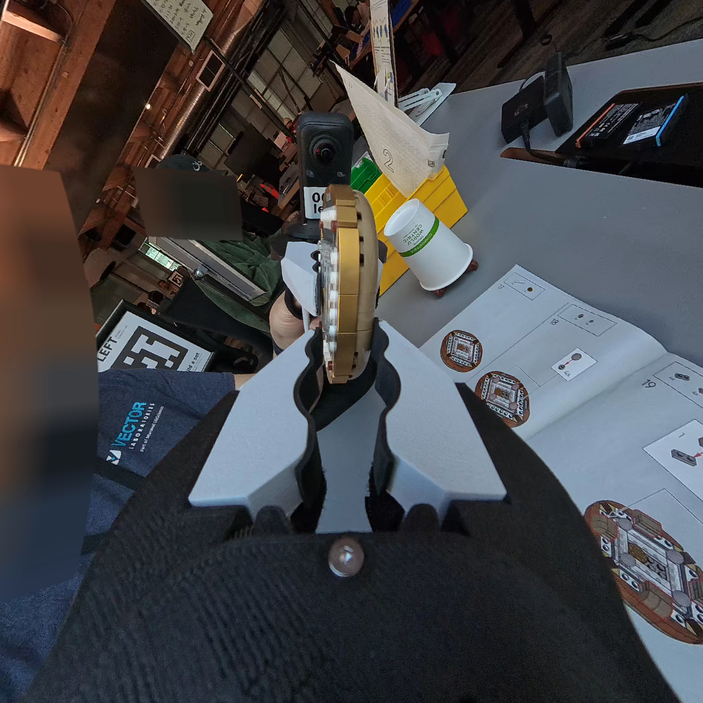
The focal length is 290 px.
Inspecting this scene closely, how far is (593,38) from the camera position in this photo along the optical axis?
1.744 meters

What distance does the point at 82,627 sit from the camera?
46 mm

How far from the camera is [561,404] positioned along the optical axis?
25.7cm

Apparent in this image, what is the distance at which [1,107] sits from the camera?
3.568 m

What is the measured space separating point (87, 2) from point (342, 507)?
18.681ft

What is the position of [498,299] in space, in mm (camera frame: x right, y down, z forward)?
(187, -66, 376)

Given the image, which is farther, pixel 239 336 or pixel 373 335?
pixel 239 336

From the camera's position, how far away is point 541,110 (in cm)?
48.2

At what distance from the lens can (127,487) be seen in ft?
1.124

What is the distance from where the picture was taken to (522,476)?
67mm

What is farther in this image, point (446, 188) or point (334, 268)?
point (446, 188)

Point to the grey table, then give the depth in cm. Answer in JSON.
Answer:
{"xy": [570, 228], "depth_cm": 35.2}

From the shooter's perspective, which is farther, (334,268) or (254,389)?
(334,268)

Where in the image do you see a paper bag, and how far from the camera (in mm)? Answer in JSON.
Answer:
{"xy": [395, 140], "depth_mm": 478}

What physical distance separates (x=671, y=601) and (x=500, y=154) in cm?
62.8

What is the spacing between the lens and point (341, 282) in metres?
0.116

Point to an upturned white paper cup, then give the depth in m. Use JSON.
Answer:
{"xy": [430, 247], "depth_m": 0.402}

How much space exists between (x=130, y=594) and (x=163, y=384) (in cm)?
45.9

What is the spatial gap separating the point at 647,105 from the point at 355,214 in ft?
1.606

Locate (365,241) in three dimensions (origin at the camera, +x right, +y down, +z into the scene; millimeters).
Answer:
(5, -43, 117)
